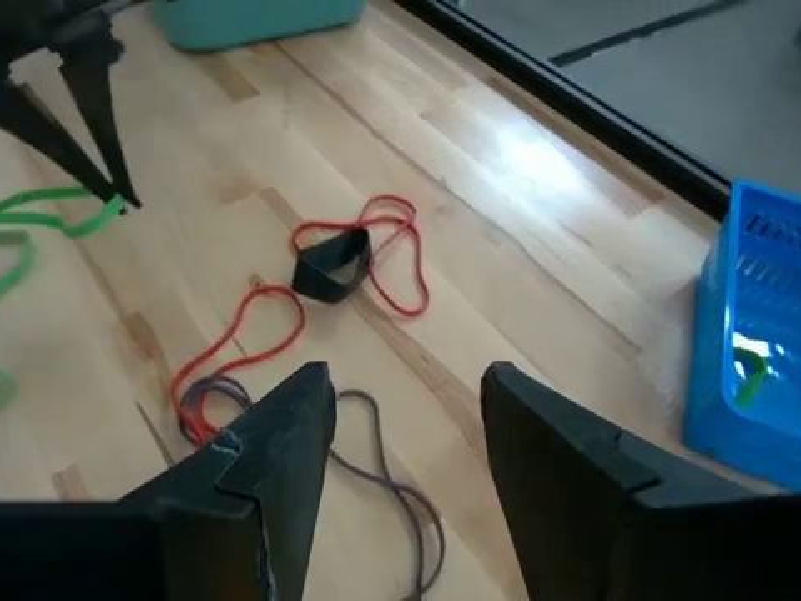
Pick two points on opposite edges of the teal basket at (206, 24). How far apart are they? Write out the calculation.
True size ≈ 14.6 cm
Opposite edges: (162, 25), (336, 25)
Apparent size = 336 - 162 = 174 px
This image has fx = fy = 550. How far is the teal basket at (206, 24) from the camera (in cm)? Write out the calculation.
Distance from the camera = focal length · true size / apparent size = 550 · 14.6 / 174 = 46.1 cm
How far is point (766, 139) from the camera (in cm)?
180.9
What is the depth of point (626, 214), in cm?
35.5
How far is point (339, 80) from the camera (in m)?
0.43
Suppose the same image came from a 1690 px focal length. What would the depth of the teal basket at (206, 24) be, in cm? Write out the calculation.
Distance from the camera = focal length · true size / apparent size = 1690 · 14.6 / 174 = 141.8 cm
